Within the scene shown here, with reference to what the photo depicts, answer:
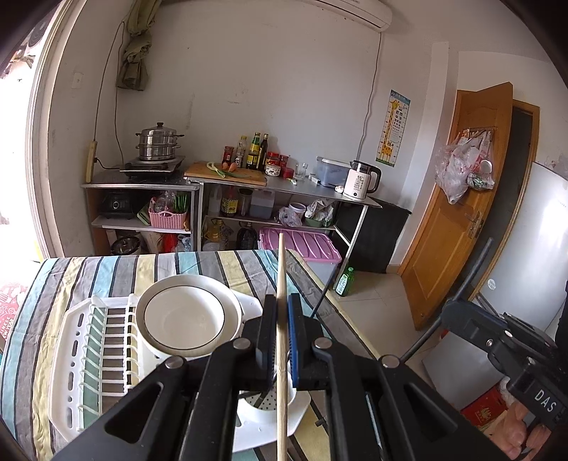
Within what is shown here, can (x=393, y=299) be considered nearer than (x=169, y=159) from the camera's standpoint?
No

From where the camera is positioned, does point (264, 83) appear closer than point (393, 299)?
Yes

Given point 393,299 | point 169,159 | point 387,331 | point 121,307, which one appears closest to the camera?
point 121,307

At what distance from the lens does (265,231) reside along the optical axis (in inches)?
60.66

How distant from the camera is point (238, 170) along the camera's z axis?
4.089 feet

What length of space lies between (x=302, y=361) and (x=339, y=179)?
1485mm

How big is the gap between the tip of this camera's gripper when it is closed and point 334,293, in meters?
1.561

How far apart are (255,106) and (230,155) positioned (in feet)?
1.276

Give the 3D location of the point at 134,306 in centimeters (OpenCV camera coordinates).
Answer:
(-25.2, 10.9, 30.5)

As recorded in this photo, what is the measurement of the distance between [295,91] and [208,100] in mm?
609

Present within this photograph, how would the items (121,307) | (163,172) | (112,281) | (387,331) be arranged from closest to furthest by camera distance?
1. (121,307)
2. (112,281)
3. (163,172)
4. (387,331)

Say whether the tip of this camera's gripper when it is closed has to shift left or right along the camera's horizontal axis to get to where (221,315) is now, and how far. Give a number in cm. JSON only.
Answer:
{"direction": "left", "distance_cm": 8.3}

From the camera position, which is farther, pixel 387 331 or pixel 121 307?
pixel 387 331

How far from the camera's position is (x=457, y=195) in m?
1.062

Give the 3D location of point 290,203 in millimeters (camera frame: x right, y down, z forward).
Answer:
(74, -306, 1633)

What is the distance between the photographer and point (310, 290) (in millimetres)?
494

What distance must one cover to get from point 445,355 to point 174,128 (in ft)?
7.294

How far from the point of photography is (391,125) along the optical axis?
1494 millimetres

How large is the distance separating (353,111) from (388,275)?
5.126ft

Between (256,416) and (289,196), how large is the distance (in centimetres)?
156.4

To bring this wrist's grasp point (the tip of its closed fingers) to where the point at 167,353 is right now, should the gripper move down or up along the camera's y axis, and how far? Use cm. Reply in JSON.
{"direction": "down", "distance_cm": 9.4}

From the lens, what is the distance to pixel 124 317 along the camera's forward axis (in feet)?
0.969

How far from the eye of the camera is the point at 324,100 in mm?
1322

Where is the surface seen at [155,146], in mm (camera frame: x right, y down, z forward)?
(-696, -540, 986)

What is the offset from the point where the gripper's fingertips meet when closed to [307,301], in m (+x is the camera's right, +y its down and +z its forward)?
(0.059, 0.090, 0.328)

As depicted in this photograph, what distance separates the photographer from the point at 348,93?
131.2 centimetres

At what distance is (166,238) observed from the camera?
136.2 centimetres
